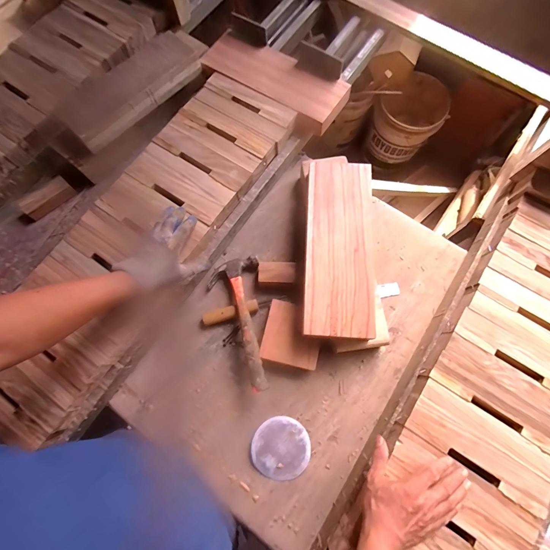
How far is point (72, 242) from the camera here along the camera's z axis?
62.2 cm

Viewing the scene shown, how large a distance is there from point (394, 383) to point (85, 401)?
2.067 feet

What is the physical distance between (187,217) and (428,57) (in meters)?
1.152

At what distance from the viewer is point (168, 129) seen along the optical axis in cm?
70.0

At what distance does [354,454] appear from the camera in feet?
1.954

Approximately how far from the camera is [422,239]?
0.701 m

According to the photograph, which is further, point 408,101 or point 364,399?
point 408,101

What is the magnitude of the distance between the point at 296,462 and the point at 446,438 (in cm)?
28.1

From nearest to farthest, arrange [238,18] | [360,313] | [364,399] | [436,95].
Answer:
[360,313]
[364,399]
[238,18]
[436,95]

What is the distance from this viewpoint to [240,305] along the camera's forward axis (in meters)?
0.636

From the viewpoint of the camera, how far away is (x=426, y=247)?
695mm

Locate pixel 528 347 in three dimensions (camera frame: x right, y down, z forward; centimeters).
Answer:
(47.0, 13.4, 54.8)

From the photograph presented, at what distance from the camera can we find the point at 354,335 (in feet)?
1.805

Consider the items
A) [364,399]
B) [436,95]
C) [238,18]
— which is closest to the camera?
[364,399]

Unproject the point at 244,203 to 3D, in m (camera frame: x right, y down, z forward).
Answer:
(-0.070, -0.166, 0.686)

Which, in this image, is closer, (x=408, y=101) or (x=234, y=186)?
(x=234, y=186)

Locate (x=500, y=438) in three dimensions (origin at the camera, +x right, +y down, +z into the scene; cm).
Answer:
(39.5, 28.6, 51.8)

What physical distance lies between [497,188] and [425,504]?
0.791m

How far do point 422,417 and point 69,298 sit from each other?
607mm

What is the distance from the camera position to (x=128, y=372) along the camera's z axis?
2.081ft

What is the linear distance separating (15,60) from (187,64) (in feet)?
1.506

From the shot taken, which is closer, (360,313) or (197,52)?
(360,313)

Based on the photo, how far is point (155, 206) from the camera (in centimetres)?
64.6
